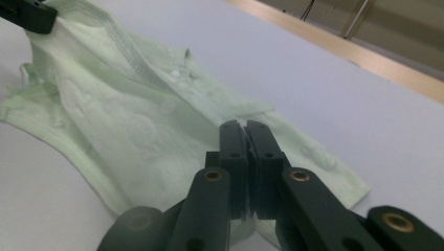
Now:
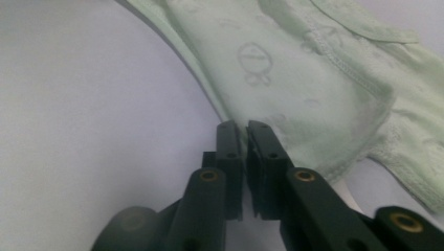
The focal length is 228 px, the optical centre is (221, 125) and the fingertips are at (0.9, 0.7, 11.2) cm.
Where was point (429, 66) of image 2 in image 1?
[281, 130]
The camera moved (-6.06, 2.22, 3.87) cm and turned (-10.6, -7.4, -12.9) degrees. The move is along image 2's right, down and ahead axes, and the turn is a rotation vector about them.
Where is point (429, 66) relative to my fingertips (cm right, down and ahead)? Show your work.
Same point in image 1: (281, 130)
Lens distortion: small
With the camera's turn undone = (281, 130) rotated by (10.6, 7.4, 12.9) degrees = (316, 105)
Shift in x = 316 − 429 = -113 px
Pixels from centre = 316 − 221 = 95 px
Depth = (focal length × move right − pixels from centre × move ahead) / shift = (228 × (-6.06) − 95 × 3.87) / (-113) = (-1381.68 − 367.65) / (-113) = -1749.33 / (-113) = 15.5 cm
Right of the camera ≈ 14.3 cm
Down from the camera ≈ -4.0 cm
From the fingertips = (right, down, depth) − fingertips = (14.3, -4.0, 15.5) − (0.9, 0.7, 11.2) = (13.4, -4.7, 4.3) cm
Is that point where the fingertips would close? no
